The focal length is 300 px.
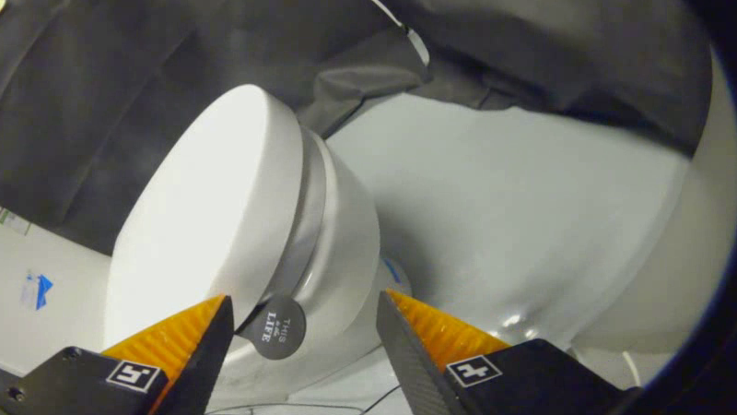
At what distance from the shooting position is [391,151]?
30.88 inches

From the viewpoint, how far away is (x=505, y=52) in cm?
44.7

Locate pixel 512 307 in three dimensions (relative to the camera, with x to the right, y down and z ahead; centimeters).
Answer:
(24.2, 18.7, 41.4)

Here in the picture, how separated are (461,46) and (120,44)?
892 millimetres

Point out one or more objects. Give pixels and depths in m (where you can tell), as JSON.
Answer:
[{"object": "white panel", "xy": [520, 214], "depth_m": 0.491}, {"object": "toilet bowl", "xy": [345, 251]}]

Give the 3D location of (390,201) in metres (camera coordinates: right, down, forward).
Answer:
(0.051, -0.015, 0.691)

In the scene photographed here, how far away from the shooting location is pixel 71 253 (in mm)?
334

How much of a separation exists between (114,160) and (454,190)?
3.193 feet

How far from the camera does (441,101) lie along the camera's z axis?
2.533ft

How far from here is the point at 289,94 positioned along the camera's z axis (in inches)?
36.60

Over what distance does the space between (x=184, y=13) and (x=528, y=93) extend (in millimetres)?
930

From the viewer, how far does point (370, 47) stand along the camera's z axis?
2.686 feet

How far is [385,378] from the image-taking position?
44.5 cm

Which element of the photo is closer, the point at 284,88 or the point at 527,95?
the point at 527,95

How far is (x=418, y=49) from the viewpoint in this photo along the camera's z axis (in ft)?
2.783

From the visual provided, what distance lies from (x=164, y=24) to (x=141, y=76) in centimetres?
19.3

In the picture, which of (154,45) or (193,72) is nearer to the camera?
(154,45)

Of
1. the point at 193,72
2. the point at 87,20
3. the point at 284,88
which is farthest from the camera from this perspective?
the point at 284,88
